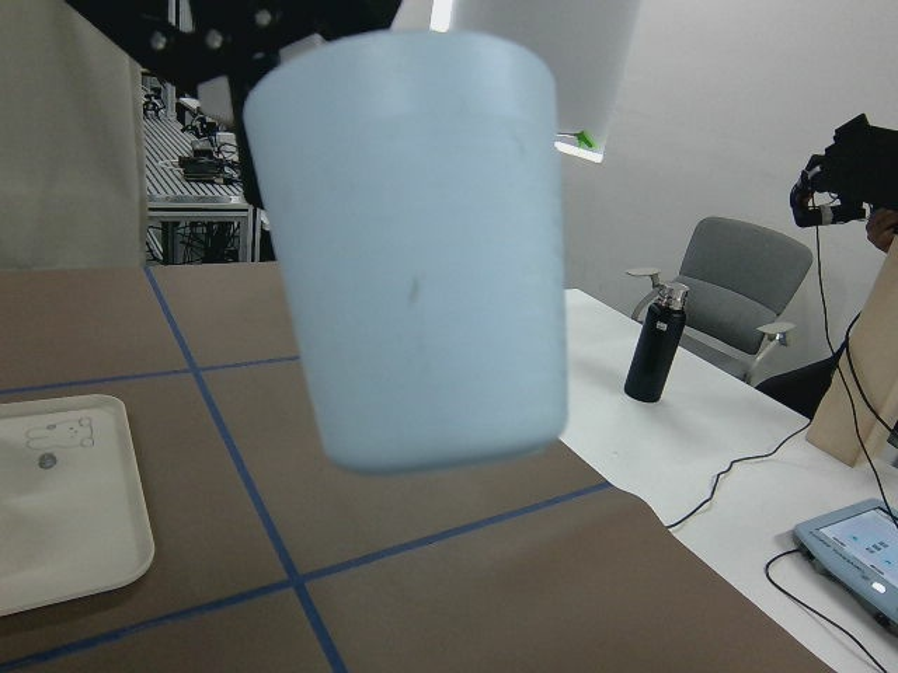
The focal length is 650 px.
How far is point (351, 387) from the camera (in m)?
0.16
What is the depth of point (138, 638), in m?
0.50
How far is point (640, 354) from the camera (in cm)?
122.0
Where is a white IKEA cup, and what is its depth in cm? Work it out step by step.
Position in the image: (407, 160)
Edges: (394, 32), (422, 468)
Size in the image = √((422 - 394)² + (468 - 32)²) = 437 px
Actual size ≈ 9.9 cm
Distance = focal length × actual size / size in the image = 650 × 9.9 / 437 = 14.7 cm
